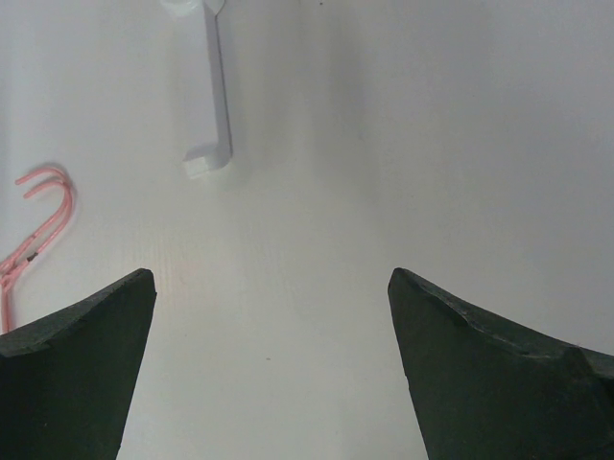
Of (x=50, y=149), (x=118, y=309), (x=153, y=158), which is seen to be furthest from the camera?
(x=50, y=149)

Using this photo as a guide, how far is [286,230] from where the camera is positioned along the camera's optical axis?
293 millimetres

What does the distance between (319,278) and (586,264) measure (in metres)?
0.153

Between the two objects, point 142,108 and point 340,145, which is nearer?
point 340,145

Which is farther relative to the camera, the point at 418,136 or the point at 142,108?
the point at 142,108

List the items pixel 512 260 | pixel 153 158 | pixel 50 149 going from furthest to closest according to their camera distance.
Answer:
pixel 50 149 → pixel 153 158 → pixel 512 260

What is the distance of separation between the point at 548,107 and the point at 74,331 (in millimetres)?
287

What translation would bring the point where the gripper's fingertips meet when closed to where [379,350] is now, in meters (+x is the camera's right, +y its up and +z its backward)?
(0.057, -0.057, -0.110)

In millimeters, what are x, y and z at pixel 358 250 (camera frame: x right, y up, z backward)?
(33, -14, -277)

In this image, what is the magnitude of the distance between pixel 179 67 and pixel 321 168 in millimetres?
157

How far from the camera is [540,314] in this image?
0.241 metres

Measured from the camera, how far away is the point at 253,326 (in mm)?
283

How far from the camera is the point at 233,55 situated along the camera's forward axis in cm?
34.3

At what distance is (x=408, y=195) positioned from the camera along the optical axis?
277mm

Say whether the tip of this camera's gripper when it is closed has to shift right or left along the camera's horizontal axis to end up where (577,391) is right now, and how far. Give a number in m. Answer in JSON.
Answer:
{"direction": "right", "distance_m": 0.051}

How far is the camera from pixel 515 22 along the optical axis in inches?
11.26

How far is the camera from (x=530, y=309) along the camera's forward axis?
243 mm

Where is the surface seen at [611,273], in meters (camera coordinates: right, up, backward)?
(0.166, -0.024, -0.237)

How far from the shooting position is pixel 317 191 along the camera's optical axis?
294 mm

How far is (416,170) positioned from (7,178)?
385 millimetres

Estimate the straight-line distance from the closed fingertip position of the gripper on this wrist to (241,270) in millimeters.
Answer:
151

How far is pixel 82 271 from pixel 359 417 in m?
0.248

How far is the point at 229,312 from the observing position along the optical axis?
290 mm

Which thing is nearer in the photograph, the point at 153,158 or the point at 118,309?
the point at 118,309

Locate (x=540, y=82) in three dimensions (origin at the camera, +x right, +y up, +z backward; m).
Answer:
(0.147, 0.093, -0.272)

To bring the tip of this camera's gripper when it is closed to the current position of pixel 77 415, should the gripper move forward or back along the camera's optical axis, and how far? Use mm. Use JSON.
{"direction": "back", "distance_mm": 62}

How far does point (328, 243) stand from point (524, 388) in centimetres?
21.2
